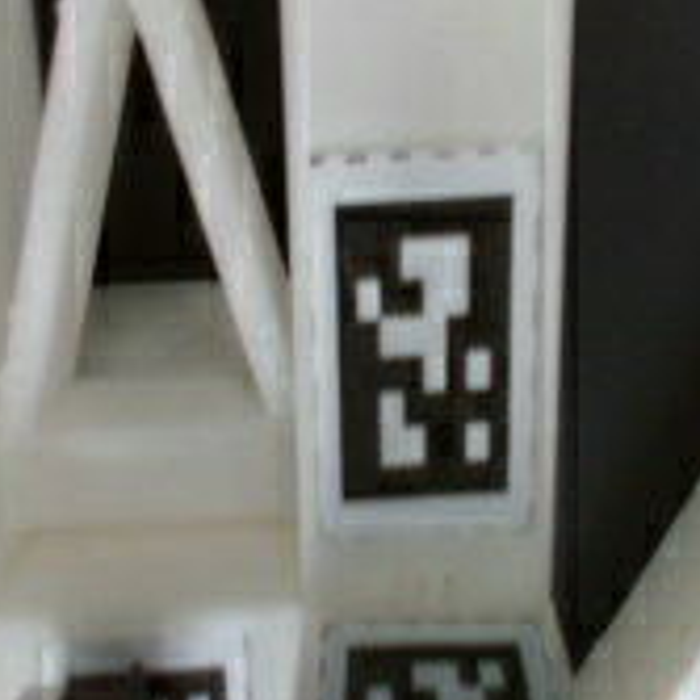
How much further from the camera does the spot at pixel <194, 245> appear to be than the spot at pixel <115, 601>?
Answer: 9.0 centimeters
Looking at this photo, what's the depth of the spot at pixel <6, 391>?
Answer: 9.0 centimeters
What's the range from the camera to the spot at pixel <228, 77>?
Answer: 17.0 centimeters
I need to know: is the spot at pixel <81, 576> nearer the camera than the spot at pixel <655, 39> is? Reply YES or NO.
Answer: YES
